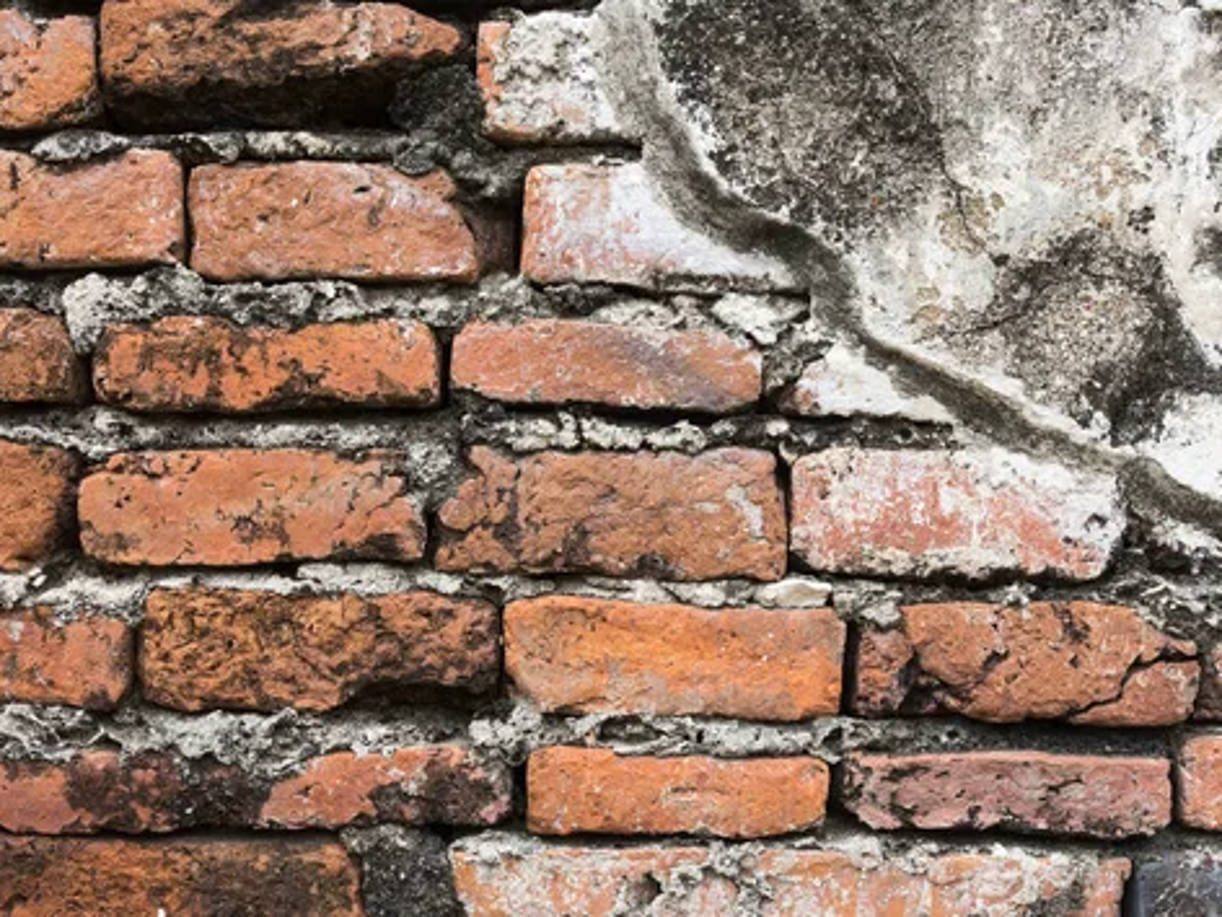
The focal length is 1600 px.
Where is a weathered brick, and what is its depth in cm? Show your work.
Location: (309, 646)
Opposite edges: (143, 651), (495, 641)
Apparent size = √((495 - 143)² + (651 - 641)²) = 352 px
Actual size ≈ 21.0 cm
Distance from the camera = focal length × actual size / apparent size = 1600 × 21.0 / 352 = 95.5 cm
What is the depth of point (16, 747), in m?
0.959
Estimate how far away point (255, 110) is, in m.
0.953
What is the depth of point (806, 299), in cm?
95.4
